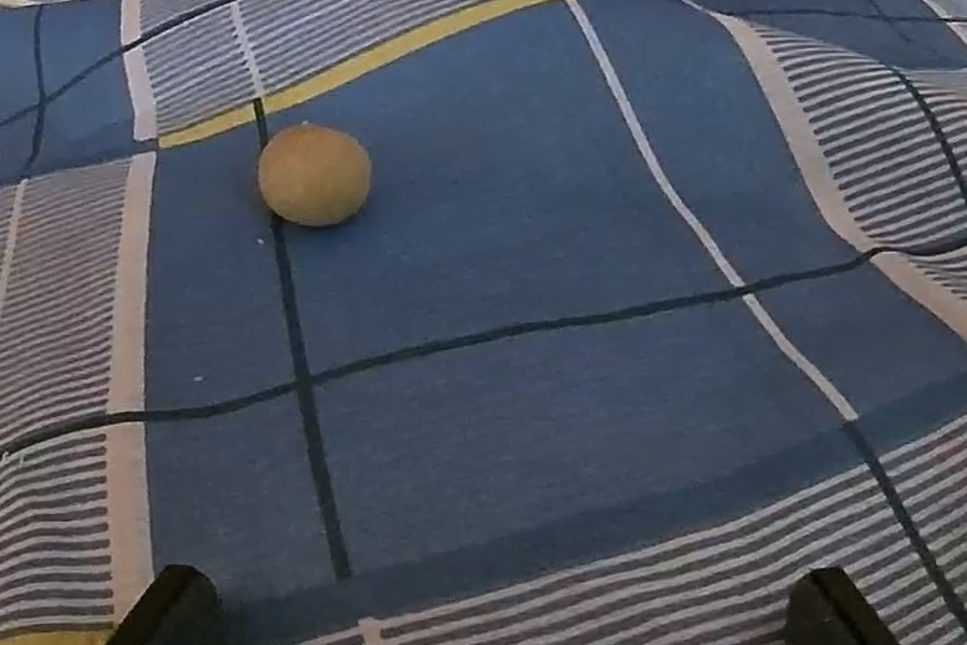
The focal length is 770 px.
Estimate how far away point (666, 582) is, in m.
0.117
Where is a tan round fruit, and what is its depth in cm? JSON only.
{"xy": [314, 176], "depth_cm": 16.8}
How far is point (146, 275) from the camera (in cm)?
16.8
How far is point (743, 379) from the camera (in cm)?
14.6
